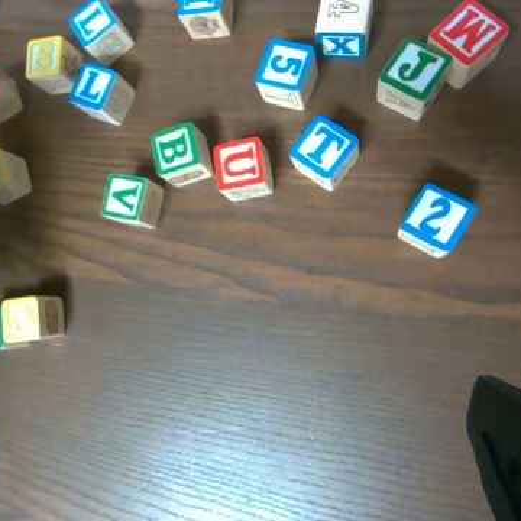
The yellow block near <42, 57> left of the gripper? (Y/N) Y
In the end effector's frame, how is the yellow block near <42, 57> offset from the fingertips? 12.8 centimeters left, then 6.3 centimeters up, then 30.2 centimeters forward
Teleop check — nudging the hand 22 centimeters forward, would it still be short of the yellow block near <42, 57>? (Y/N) Y
